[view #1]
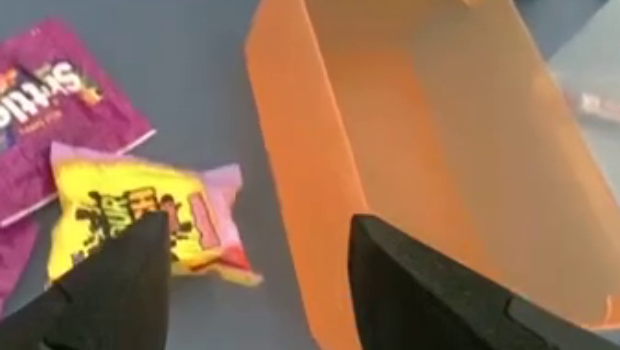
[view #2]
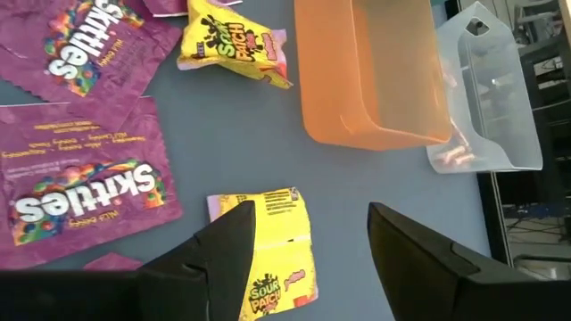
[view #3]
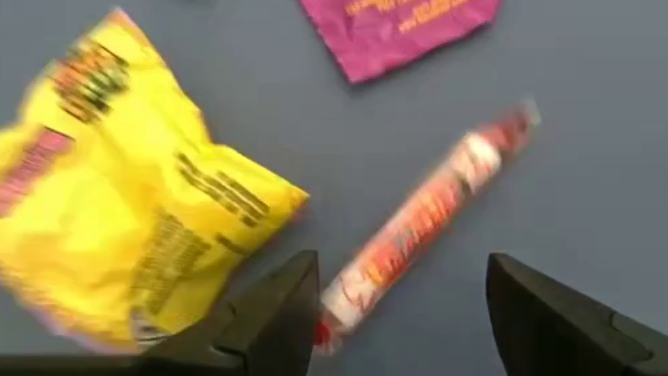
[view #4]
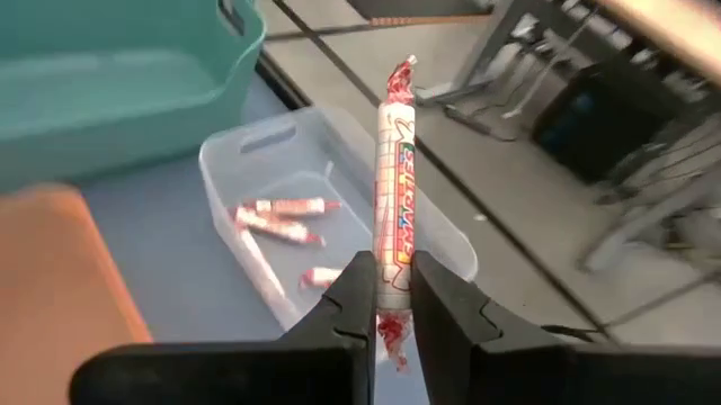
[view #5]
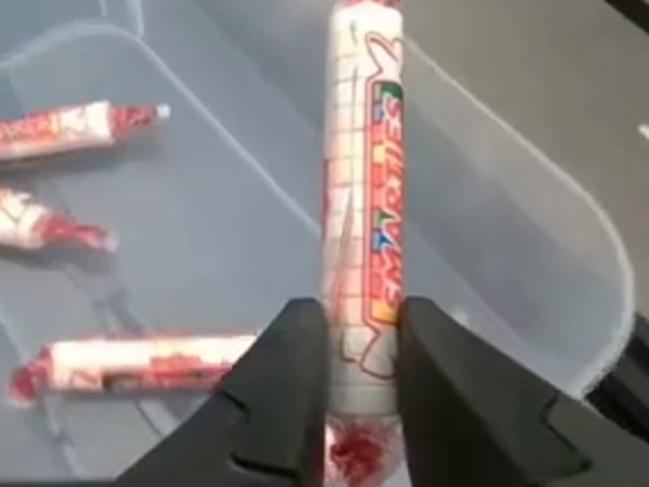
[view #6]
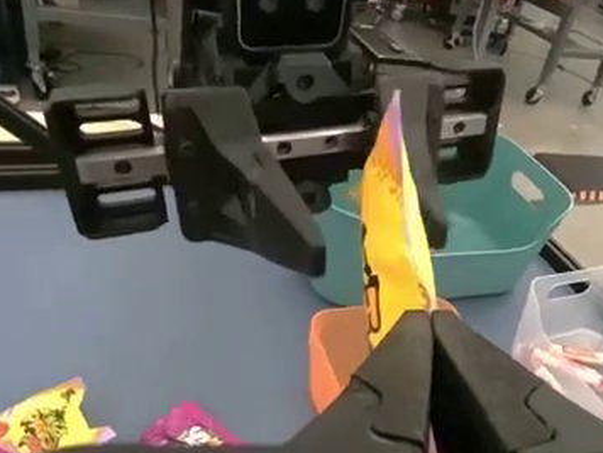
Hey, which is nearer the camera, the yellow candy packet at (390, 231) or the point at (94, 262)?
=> The yellow candy packet at (390, 231).
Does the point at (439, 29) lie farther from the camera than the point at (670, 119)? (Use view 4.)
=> Yep.
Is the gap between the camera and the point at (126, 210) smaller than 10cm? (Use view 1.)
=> Nope.
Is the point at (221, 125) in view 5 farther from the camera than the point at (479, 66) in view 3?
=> Yep.
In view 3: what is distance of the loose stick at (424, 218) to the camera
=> Approx. 11.5cm.
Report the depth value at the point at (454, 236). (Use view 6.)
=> Approx. 64.9cm.
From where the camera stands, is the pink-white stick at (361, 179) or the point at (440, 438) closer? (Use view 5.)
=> The point at (440, 438).
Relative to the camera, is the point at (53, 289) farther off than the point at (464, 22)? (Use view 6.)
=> Nope.
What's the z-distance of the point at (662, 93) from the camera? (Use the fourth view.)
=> Approx. 193.4cm.
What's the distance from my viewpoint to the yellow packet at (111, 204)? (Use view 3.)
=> Approx. 10.8cm.
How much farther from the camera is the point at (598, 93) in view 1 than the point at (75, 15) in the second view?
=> 20.5cm.
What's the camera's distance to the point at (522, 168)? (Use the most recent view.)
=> Approx. 60.1cm.
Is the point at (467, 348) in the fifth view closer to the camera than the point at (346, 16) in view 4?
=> Yep.
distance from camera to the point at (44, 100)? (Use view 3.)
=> Approx. 11.7cm.
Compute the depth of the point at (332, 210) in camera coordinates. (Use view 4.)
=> Approx. 35.5cm.
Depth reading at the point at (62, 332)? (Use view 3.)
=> Approx. 11.3cm.
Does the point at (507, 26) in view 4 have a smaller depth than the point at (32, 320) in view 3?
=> Nope.
